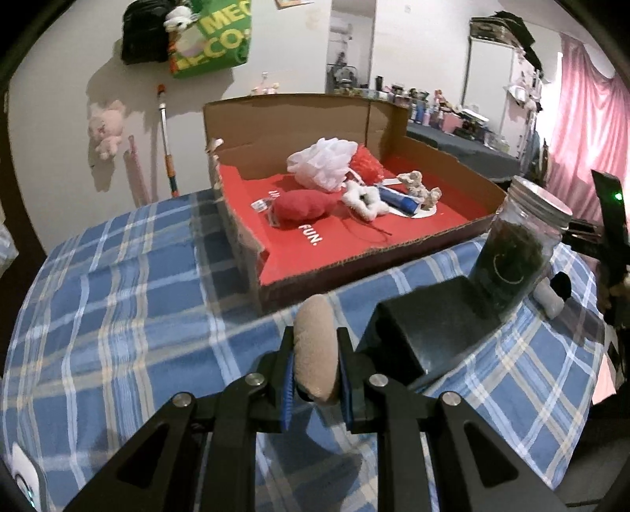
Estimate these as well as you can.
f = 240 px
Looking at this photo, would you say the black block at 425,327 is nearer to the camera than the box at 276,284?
Yes.
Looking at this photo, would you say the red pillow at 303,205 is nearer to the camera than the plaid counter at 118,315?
No.
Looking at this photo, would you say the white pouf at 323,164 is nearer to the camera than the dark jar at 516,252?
No.
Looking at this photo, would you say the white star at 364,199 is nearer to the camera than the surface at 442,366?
No.
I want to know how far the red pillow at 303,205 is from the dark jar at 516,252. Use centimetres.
approx 20.5 cm
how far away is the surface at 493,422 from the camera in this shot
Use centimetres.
About 11.3 cm from the camera.
